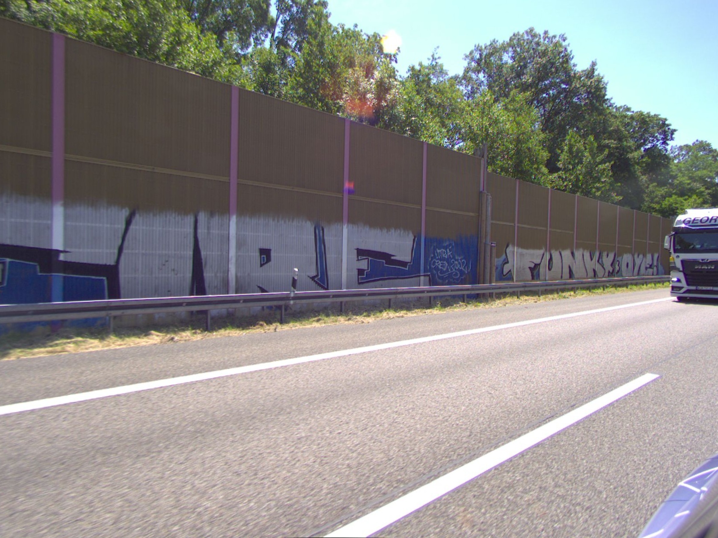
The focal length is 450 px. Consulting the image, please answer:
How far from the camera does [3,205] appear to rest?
330 inches

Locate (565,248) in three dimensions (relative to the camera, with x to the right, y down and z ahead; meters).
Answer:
(13.27, -1.28, 29.38)

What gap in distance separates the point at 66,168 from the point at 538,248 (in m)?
24.4

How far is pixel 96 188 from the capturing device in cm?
947

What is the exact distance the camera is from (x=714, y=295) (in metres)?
18.7

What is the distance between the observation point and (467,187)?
62.6ft

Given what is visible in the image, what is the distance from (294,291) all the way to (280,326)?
10.5 feet

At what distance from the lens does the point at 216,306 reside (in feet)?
31.4

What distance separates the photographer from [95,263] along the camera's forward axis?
9.50 metres

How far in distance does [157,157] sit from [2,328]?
472cm

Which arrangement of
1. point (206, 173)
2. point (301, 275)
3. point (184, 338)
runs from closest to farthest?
1. point (184, 338)
2. point (206, 173)
3. point (301, 275)

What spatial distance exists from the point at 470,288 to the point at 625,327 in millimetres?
5873

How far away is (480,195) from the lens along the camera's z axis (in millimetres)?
19690

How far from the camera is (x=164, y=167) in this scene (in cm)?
1041

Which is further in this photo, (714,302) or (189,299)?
(714,302)

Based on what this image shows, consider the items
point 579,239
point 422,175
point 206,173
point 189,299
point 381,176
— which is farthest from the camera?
point 579,239

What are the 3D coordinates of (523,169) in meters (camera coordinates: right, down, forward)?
(9.19, -5.34, 25.33)

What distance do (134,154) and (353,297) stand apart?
644 cm

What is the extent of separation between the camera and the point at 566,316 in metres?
13.0

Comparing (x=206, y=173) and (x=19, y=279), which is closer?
(x=19, y=279)

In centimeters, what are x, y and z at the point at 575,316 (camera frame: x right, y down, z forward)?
(607, 128, 1282)

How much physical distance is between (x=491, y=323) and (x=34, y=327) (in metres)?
10.3

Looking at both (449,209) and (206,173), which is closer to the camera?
(206,173)
